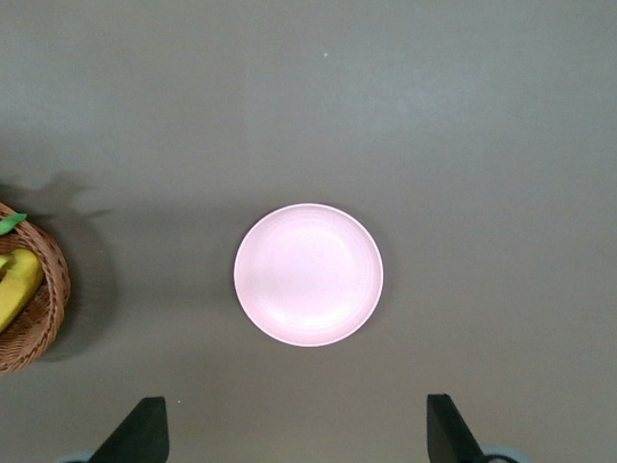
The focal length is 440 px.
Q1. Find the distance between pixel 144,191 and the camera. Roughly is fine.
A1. 60 centimeters

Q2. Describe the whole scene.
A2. A round, pale pink plate sits empty near the middle of a plain grey surface. At the left edge, a brown woven basket is partly in view, holding something yellow that looks like a banana and something with a green leaf. Two dark gripper fingers reach in from the bottom edge.

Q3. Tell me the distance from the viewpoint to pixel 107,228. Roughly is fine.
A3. 61 centimeters

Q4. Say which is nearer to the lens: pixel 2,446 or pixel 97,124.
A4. Pixel 97,124

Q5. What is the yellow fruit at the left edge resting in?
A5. The yellow fruit is in a brown wicker basket.

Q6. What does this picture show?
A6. It shows a view from above of a grey surface with a pink plate, part of a wicker basket with fruit in it, and the tips of a dark gripper.

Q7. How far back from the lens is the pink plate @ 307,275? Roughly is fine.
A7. 60 centimeters

